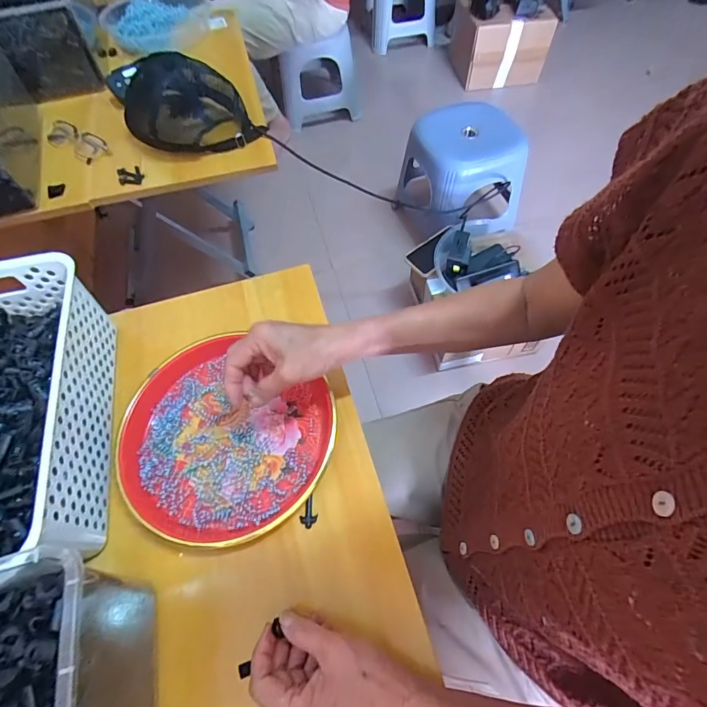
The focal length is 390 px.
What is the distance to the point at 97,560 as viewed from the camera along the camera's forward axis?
0.391 meters

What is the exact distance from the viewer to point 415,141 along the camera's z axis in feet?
3.208

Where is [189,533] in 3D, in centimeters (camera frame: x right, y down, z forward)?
(-15.6, 17.1, 39.3)

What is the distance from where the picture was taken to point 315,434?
1.421 ft

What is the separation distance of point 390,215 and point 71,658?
3.711ft

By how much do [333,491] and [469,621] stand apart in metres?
0.187

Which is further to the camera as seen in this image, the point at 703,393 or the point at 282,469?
the point at 282,469

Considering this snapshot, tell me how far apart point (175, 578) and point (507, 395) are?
1.226ft

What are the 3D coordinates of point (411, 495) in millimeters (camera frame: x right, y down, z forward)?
(69, 167, 470)

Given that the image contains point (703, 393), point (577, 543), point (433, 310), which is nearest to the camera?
point (703, 393)

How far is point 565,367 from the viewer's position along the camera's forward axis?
273 mm

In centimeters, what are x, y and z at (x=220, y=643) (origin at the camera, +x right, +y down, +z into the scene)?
(-11.6, 25.5, 36.6)

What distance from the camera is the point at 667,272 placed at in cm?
19.6

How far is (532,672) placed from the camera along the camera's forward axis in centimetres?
36.4

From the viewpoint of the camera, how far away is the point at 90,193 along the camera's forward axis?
25.16 inches

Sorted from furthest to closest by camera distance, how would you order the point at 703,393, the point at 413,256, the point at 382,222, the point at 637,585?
the point at 382,222 > the point at 413,256 > the point at 637,585 > the point at 703,393

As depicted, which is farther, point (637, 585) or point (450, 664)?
point (450, 664)

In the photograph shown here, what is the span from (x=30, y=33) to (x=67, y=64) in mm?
62

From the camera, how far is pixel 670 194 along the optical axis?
0.618ft

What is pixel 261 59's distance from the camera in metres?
1.207

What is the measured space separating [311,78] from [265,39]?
686 millimetres

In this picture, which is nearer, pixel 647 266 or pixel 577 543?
pixel 647 266

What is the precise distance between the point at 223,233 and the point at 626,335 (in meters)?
1.282
